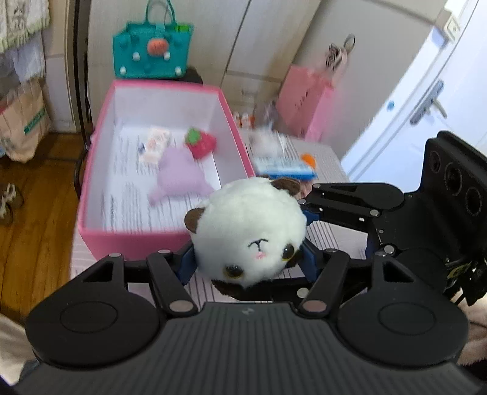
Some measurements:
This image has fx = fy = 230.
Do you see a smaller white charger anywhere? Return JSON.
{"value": false}

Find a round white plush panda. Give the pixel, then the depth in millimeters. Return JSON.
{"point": [250, 231], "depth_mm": 107}

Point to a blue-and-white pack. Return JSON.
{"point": [283, 167]}

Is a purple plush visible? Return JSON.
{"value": true}

